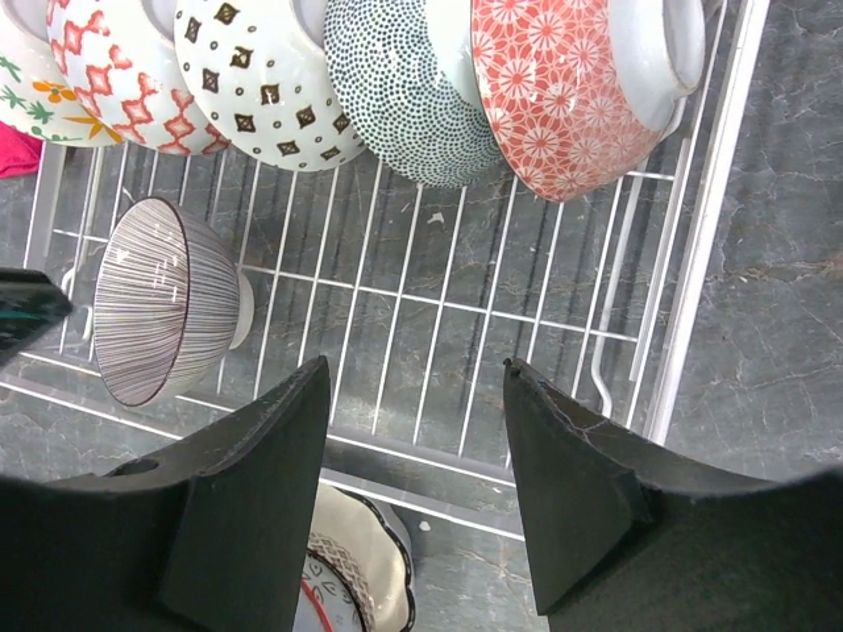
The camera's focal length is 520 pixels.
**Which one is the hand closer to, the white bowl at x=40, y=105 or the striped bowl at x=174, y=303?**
striped bowl

